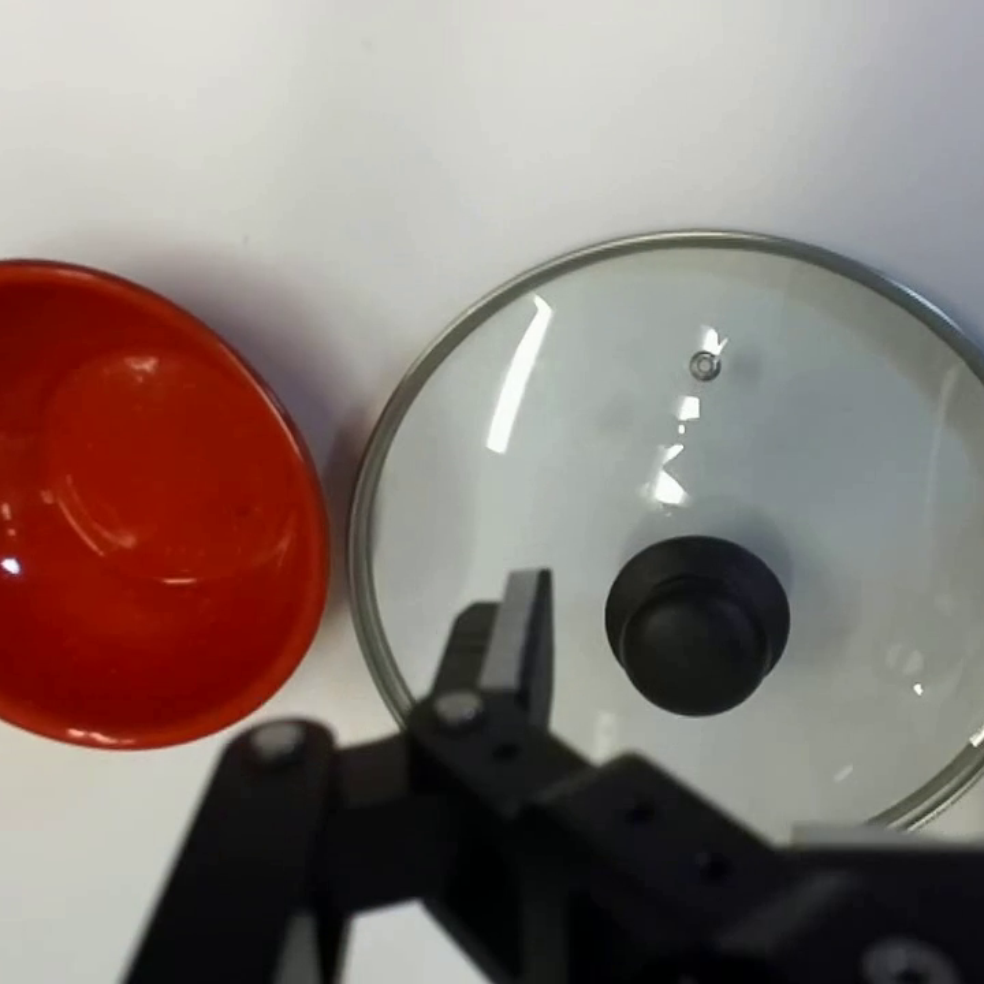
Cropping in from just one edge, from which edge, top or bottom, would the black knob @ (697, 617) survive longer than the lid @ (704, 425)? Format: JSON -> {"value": "top"}
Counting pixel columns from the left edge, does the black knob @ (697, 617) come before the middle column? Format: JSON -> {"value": "no"}
